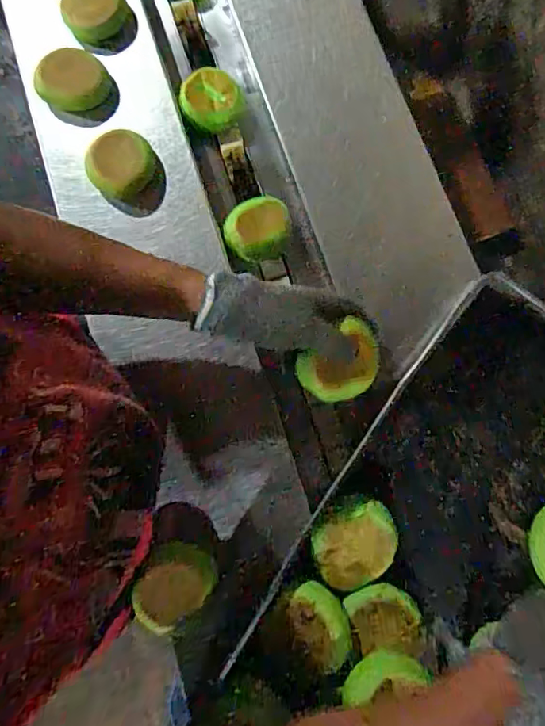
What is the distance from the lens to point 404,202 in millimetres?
578

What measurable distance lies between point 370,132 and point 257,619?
0.525 metres

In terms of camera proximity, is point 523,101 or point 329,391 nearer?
point 329,391

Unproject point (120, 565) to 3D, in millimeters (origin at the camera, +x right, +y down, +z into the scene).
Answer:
(-109, 139, 459)

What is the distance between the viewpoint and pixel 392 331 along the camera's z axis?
1.874 feet

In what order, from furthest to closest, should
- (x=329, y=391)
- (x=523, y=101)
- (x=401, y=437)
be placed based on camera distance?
(x=523, y=101), (x=401, y=437), (x=329, y=391)

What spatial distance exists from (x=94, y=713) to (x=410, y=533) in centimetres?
30.5

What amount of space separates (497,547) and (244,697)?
0.269 m

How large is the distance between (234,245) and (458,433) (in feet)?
1.086

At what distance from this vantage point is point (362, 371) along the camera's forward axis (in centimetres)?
51.0

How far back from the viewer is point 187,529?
58.5 cm

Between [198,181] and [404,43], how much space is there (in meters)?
0.992

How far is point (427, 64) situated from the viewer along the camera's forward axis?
3.933 ft

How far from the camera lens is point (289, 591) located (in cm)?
54.2

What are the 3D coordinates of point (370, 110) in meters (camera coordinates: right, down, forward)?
(0.126, -0.322, 0.572)

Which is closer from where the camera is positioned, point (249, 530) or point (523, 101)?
point (249, 530)

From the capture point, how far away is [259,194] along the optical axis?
0.607 metres

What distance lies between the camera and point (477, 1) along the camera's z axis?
103.6 cm

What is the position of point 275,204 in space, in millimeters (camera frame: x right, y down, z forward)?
(8, -201, 593)

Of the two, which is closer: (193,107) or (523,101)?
(193,107)

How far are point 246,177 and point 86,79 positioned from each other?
21.3 cm

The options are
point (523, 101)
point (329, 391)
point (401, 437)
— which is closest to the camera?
point (329, 391)

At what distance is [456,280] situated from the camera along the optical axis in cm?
55.7
